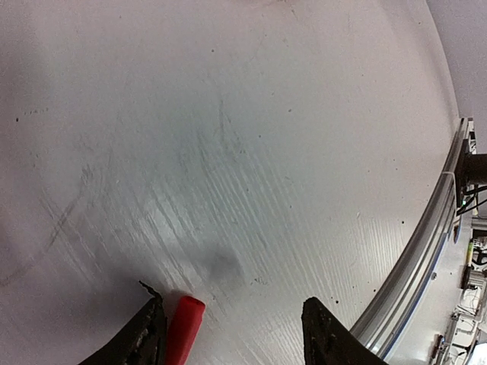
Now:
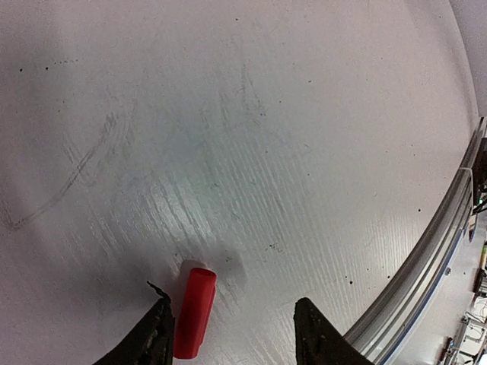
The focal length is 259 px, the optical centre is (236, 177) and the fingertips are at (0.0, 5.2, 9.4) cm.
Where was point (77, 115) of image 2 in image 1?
[53, 169]
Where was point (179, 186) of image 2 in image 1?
[162, 234]
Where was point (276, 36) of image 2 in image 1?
[255, 65]
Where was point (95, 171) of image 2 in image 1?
[76, 225]
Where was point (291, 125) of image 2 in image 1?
[271, 159]
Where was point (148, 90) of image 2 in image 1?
[123, 138]
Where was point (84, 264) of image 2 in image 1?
[74, 308]
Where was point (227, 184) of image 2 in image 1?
[209, 226]
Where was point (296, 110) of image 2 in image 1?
[276, 143]
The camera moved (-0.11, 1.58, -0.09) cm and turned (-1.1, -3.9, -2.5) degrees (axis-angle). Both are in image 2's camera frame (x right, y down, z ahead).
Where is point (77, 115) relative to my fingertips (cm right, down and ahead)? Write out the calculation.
In image 1: (53, 169)
Lens distortion: too large to triangulate
Depth by eye ≈ 8.2 cm
Right of the camera ≈ -5.9 cm
Down from the camera ≈ -2.3 cm
From the fingertips = (right, down, depth) − fingertips = (-5.9, -2.3, 8.2) − (0.0, 5.2, 9.4) = (-5.9, -7.5, -1.2) cm
Between the fingers? no
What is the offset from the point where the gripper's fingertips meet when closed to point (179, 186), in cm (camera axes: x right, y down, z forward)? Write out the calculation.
In image 1: (162, 234)
Lens distortion: small
Without the rotation = (162, 234) rotated by (1.1, 3.9, 2.5) degrees = (179, 225)
Shift in y = 225 − 186 = 39 px
Pixels from centre = 225 − 177 = 48 px
Depth = (focal length × move down − pixels from centre × move ahead) / shift = (259 × 1.58 − 48 × (-0.09)) / 39 = (409.22 − (-4.32)) / 39 = 413.54 / 39 = 10.6 cm
Right of the camera = (x − centre x) × depth / focal length = (179 − 236) × 10.6 / 259 = -2.3 cm
Down from the camera = (y − centre y) × depth / focal length = (186 − 177) × 10.6 / 259 = 0.4 cm
From the fingertips = (right, down, depth) − fingertips = (-2.3, 0.4, 10.6) − (0.0, 5.2, 9.4) = (-2.3, -4.8, 1.2) cm
Between the fingers? no
